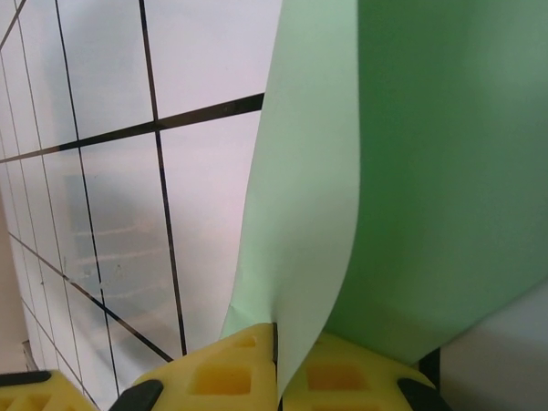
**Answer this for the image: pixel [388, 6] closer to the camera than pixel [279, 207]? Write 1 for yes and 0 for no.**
1

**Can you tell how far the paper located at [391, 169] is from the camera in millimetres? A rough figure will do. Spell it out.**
sixty-two millimetres

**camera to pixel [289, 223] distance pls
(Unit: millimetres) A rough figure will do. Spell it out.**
seventy-nine millimetres

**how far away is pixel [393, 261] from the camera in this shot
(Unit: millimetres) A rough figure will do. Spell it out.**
sixty-six millimetres

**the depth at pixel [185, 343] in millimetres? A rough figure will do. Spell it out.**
one hundred forty-three millimetres

